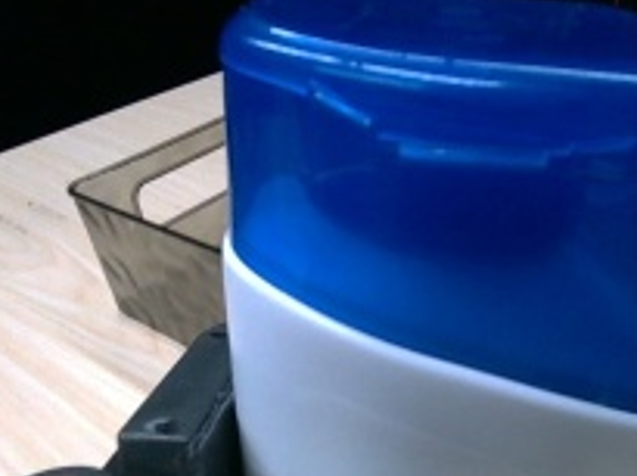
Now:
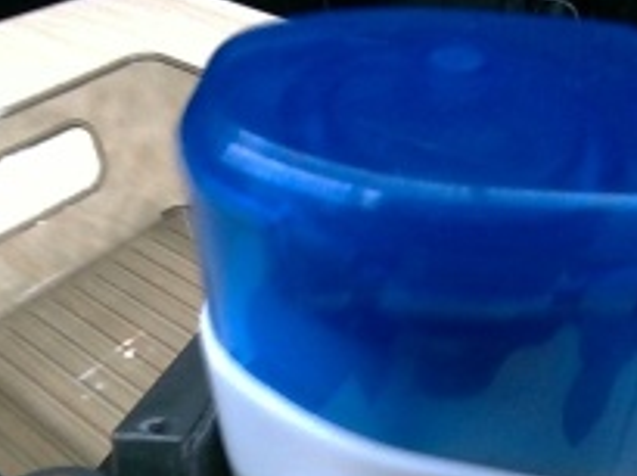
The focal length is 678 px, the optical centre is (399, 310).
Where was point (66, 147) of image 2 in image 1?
[209, 172]
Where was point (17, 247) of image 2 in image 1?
[201, 217]
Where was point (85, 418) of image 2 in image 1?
hidden
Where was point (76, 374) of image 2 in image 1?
hidden
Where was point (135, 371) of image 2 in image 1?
hidden
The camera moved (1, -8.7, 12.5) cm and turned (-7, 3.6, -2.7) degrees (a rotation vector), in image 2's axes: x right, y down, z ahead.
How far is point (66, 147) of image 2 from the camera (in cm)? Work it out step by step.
Match in image 1: (209, 172)
Lens distortion: small
With the camera's turn undone = (209, 172) rotated by (7, -3.6, 2.7) degrees = (164, 69)
Shift in x = 164 − 66 = 98 px
Pixels from centre = 164 − 399 = -235 px
Depth = (focal length × move right − pixels from centre × move ahead) ÷ shift = (678 × 1 − (-235) × 12.5) ÷ 98 = (678 − (-2937.5)) ÷ 98 = 3615.5 ÷ 98 = 36.9 cm
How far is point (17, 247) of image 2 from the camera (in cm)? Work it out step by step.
Match in image 1: (201, 217)
Lens distortion: small
With the camera's turn undone = (201, 217) rotated by (7, -3.6, 2.7) degrees = (155, 117)
Shift in x = 155 − 17 = 138 px
Pixels from centre = 155 − 399 = -244 px
Depth = (focal length × move right − pixels from centre × move ahead) ÷ shift = (678 × 1 − (-244) × 12.5) ÷ 138 = (678 − (-3050)) ÷ 138 = 3728 ÷ 138 = 27.0 cm
